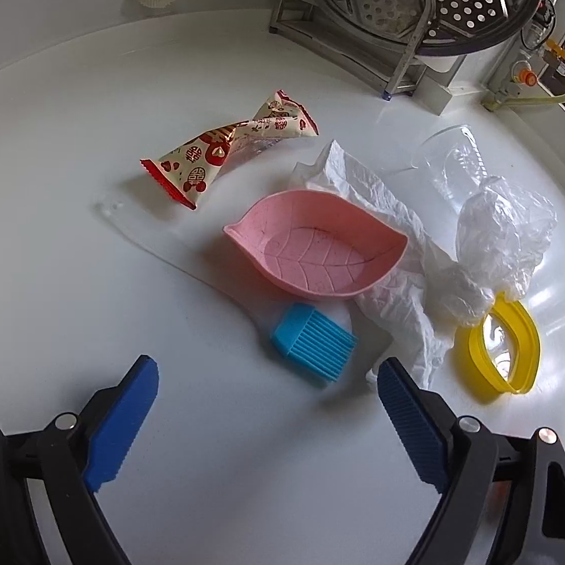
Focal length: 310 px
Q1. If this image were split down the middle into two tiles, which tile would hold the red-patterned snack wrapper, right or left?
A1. left

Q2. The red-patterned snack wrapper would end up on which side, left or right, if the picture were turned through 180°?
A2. right

